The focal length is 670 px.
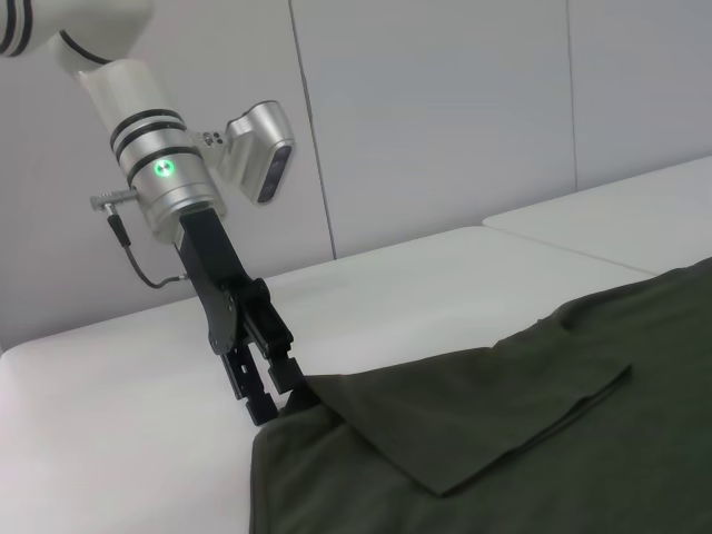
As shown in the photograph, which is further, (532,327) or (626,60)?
(626,60)

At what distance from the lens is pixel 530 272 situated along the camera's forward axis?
0.704 metres

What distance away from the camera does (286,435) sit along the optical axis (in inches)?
17.17

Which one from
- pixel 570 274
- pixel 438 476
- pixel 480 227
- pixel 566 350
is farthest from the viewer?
pixel 480 227

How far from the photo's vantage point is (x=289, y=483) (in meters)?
0.391

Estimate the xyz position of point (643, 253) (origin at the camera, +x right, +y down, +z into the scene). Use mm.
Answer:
(290, -16, 701)

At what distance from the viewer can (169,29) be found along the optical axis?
74.8 centimetres

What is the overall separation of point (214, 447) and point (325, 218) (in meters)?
0.451

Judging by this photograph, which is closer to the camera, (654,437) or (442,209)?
(654,437)

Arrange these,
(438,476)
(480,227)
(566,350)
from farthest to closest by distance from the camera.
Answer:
(480,227) > (566,350) > (438,476)

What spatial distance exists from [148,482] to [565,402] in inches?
10.58

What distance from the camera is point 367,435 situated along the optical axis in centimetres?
42.3

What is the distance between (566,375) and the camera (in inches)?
18.24

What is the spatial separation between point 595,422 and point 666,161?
2.567 feet

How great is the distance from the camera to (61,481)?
445 millimetres

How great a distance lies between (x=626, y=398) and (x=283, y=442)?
0.718 ft

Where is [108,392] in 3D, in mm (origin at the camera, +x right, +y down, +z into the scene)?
(-214, 105, 574)

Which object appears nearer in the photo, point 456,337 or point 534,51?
point 456,337

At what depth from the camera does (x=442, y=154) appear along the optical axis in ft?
2.986

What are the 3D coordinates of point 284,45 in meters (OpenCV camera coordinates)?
(-0.092, -0.263, 0.799)

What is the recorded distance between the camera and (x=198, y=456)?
1.479 feet

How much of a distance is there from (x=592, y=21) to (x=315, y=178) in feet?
1.505

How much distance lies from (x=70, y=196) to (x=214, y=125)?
6.94 inches
